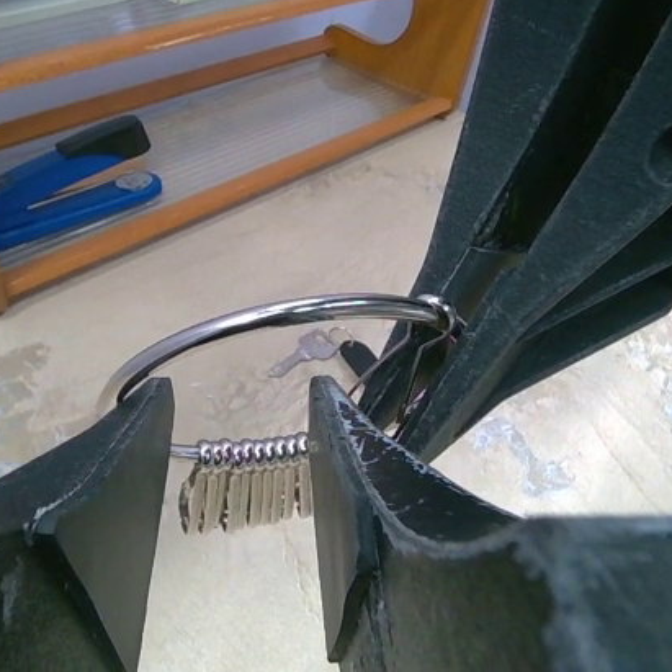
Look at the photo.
Question: State the lateral offset of the small silver key at (319, 345) with respect to the gripper tips.
[A] 39mm left
[B] 39mm right
Answer: B

Question: How much farther forward along the tool axis is the blue stapler at (87, 180) than the fingertips?
[A] 128mm
[B] 291mm
[C] 193mm
Answer: B

Question: Give me the side offset to the blue stapler at (87, 180), measured from the fingertips.
[A] 127mm left
[B] 127mm right
Answer: A

